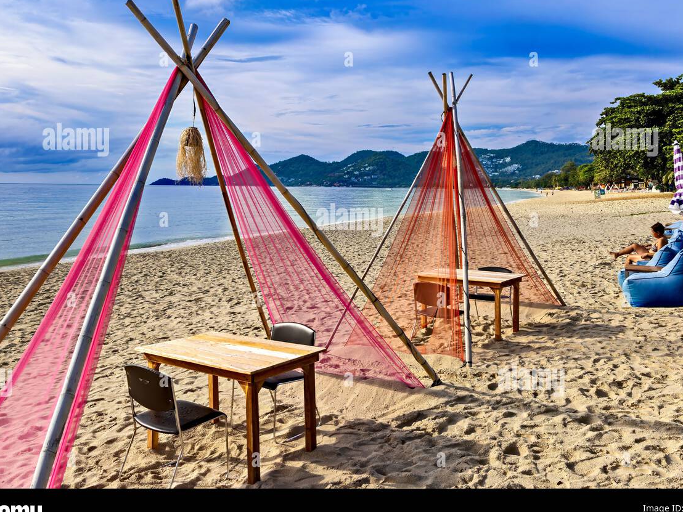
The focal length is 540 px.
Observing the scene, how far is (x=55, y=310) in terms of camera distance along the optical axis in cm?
348

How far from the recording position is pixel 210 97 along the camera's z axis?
4266 millimetres

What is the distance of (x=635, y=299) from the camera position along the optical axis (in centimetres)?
720

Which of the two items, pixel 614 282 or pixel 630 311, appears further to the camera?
pixel 614 282

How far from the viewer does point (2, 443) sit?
3825mm

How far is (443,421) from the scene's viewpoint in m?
4.13

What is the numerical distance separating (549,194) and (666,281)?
239 ft

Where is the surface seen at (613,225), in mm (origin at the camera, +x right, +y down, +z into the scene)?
(10202, -1134, 20007)

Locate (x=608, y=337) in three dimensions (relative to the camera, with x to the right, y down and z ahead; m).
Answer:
(2.98, 0.91, 5.96)

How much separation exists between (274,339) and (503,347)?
2.65 m

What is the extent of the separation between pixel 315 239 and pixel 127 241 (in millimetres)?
15701

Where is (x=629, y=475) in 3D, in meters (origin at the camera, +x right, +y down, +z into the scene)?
(1.71, 1.30, 3.19)

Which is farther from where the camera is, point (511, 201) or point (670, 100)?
point (511, 201)

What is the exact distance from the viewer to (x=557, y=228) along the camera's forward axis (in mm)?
20382

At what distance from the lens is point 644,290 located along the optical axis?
280 inches

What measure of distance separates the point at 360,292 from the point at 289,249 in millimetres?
3217

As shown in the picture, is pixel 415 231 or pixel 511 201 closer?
pixel 415 231

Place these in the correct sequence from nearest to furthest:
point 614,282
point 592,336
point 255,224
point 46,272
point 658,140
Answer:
1. point 46,272
2. point 255,224
3. point 592,336
4. point 614,282
5. point 658,140

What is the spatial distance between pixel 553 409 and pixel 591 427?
376 mm

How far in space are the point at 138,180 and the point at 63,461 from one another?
5.70 ft

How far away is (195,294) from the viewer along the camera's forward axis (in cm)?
1002

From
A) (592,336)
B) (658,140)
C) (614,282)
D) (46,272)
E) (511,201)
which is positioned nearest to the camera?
(46,272)

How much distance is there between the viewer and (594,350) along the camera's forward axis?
18.1 ft
